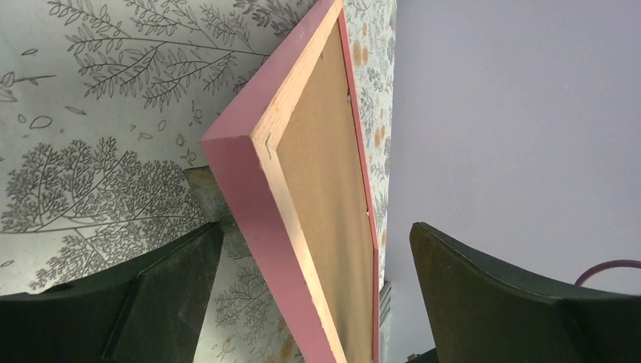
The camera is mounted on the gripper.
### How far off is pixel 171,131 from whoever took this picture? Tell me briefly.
Maybe 197 millimeters.

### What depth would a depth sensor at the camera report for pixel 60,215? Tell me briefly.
About 145 millimeters from the camera.

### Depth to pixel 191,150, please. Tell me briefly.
Estimated at 212 millimeters.

